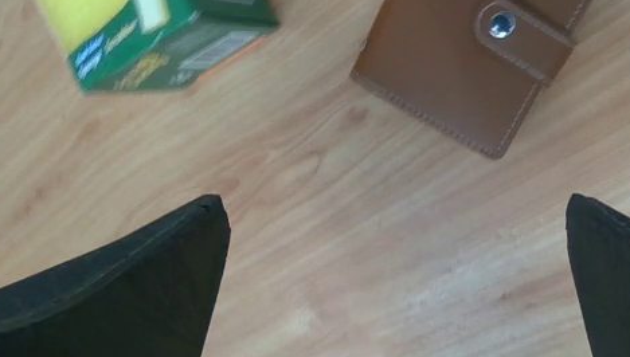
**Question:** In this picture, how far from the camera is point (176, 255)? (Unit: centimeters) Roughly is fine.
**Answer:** I'd say 12 centimeters.

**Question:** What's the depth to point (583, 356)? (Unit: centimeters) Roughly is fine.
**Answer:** I'd say 25 centimeters.

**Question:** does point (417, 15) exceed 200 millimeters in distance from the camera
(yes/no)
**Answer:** yes

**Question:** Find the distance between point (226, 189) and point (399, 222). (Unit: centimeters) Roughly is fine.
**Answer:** Roughly 10 centimeters in a straight line.

